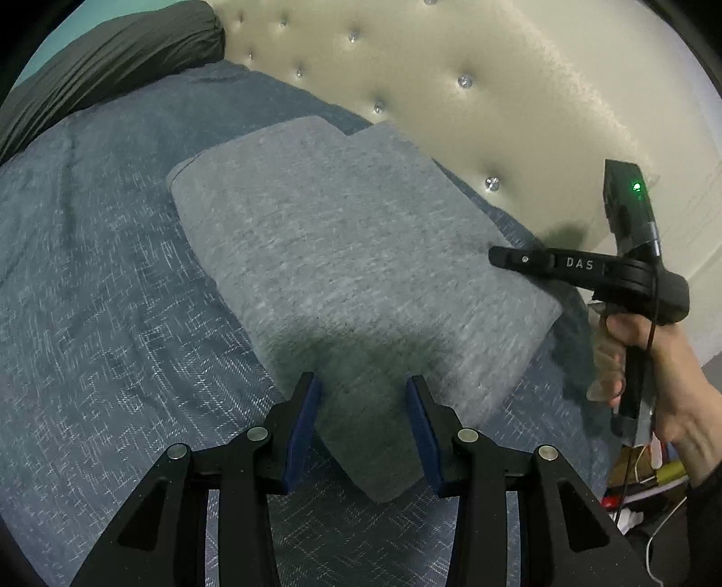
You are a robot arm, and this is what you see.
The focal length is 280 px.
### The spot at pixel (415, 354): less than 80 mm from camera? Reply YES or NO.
NO.

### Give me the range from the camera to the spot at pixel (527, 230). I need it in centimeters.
27.9 cm.

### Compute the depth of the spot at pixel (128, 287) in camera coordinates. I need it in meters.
0.148 m.

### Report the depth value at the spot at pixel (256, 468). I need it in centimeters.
6.1 cm.

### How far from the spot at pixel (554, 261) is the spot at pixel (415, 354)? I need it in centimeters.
13.1 cm.

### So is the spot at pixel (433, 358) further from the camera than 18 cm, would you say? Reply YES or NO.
NO.

